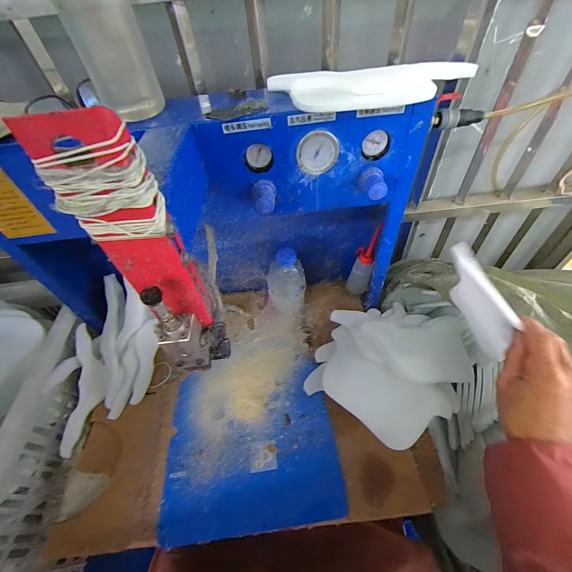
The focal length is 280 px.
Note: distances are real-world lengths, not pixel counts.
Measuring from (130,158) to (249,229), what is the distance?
42.0cm

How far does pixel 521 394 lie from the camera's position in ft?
0.948

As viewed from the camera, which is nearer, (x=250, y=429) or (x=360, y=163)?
(x=360, y=163)

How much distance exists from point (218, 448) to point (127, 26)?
0.619 m

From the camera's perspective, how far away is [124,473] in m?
0.488

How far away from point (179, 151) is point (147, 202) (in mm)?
118

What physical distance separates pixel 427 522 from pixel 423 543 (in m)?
0.032

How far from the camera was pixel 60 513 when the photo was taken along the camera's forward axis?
461mm

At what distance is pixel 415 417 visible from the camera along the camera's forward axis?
19.34 inches

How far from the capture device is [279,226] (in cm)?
60.3

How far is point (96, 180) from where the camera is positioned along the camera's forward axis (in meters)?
0.194

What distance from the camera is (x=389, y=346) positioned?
0.538 m

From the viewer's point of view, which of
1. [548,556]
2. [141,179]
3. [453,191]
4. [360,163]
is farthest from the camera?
[453,191]

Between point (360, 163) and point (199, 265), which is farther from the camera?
point (360, 163)

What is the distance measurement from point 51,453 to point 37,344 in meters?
0.216

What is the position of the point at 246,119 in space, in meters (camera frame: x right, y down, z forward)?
(-0.049, -0.209, 0.349)

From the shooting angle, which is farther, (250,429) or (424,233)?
(424,233)

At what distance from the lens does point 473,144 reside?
564 mm

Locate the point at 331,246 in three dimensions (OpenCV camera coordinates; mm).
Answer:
(110, -94, 665)

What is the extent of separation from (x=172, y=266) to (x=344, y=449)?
0.431 m

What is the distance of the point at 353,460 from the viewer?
47.4 cm

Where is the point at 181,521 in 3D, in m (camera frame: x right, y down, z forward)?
(-0.164, 0.370, 0.436)

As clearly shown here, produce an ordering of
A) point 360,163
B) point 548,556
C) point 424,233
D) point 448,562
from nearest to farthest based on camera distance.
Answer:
point 548,556
point 360,163
point 448,562
point 424,233
